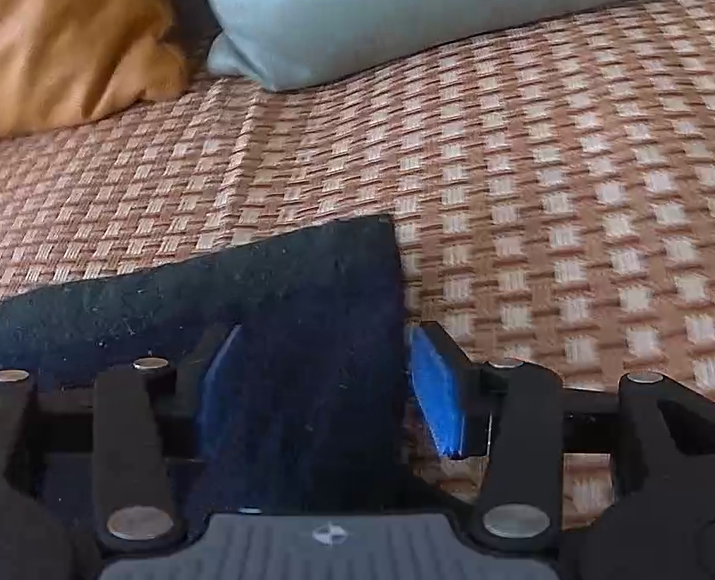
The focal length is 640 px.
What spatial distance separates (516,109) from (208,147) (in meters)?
0.153

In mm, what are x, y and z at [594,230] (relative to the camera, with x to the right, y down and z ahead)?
(75, -17, 191)

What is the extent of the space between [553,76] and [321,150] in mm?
105

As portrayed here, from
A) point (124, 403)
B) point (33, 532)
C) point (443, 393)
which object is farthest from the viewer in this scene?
point (443, 393)

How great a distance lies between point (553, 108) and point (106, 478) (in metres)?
0.215

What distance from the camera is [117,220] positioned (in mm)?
292

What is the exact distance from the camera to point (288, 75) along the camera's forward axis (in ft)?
0.984

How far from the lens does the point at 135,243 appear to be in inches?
10.92

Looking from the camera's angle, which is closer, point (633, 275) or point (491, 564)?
point (491, 564)

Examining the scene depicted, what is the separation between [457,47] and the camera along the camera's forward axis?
272mm

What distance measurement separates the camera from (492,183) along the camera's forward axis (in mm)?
221

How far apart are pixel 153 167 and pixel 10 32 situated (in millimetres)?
119

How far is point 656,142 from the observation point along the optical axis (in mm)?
200

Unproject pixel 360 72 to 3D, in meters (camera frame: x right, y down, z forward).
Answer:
(0.002, -0.105, 0.295)

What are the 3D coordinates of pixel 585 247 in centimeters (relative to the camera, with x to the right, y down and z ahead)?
(7.1, -1.2, 18.8)

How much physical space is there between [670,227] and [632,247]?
0.014 metres

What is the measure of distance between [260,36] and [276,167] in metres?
0.072

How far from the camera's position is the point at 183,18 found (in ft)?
1.053

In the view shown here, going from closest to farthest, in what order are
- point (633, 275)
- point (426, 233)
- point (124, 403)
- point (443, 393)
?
point (124, 403)
point (443, 393)
point (633, 275)
point (426, 233)

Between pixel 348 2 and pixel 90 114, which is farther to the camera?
pixel 90 114

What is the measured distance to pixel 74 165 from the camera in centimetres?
33.4

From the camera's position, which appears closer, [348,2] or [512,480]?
[512,480]

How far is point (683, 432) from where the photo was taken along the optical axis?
0.081 meters
